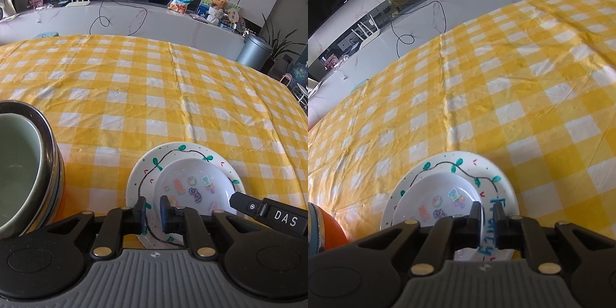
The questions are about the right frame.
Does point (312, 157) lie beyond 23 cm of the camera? Yes.
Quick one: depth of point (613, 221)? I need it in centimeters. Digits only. 13.3
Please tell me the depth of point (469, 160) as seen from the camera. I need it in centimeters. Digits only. 18.8
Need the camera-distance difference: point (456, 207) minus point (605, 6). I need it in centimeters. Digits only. -10.4
